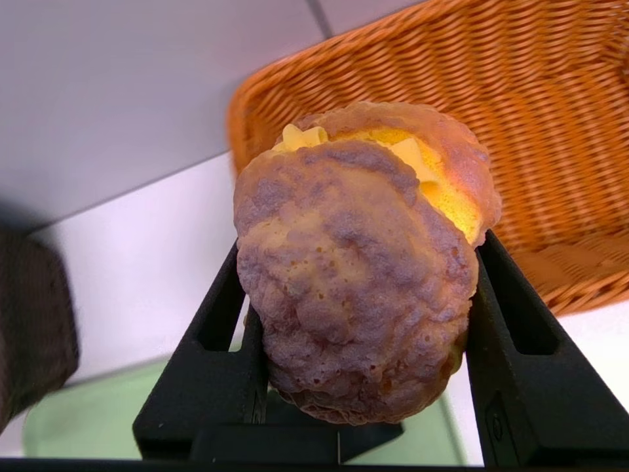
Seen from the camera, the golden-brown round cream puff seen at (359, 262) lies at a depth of 0.08 metres.
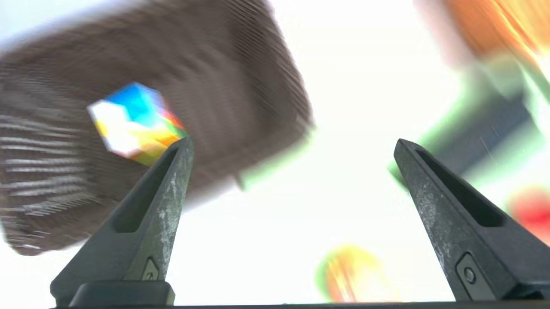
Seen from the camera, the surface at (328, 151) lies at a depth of 0.33 metres.
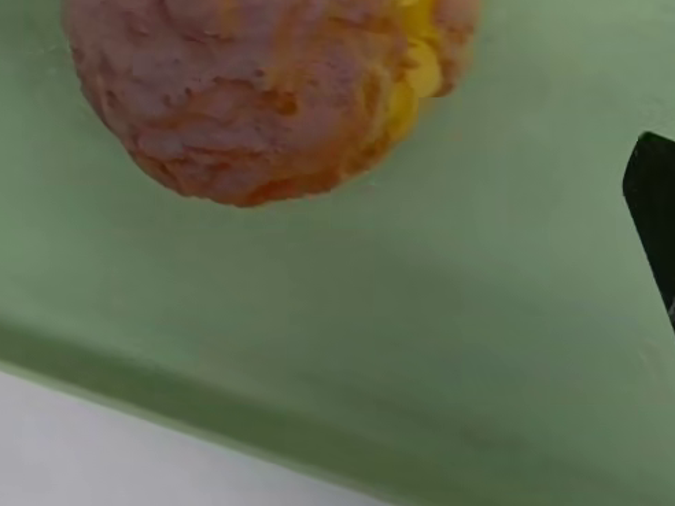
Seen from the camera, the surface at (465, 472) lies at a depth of 0.21 metres.
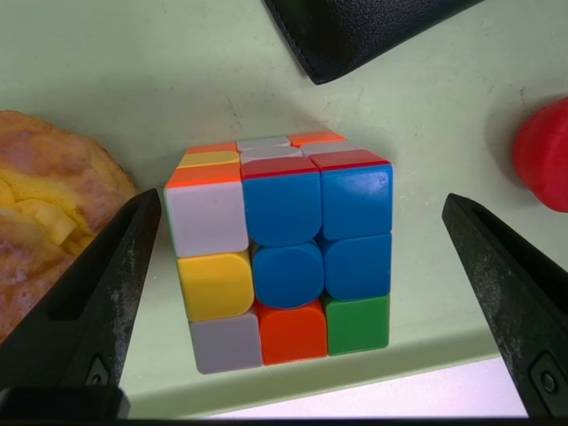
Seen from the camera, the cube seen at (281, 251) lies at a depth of 0.10 metres.
